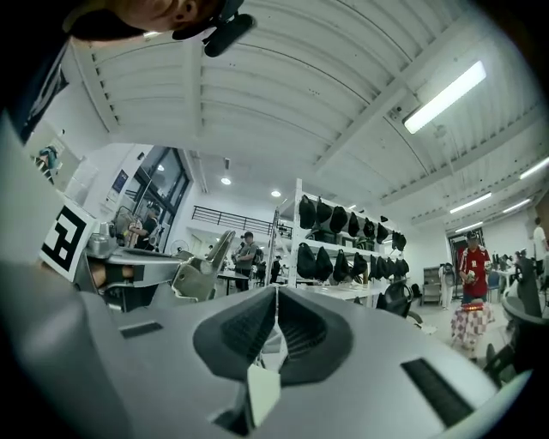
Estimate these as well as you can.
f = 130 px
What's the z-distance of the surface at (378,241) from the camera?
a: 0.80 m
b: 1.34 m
b

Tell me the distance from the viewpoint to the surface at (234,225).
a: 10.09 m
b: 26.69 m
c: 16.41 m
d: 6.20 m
d

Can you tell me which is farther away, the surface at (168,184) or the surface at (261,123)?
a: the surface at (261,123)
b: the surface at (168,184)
b

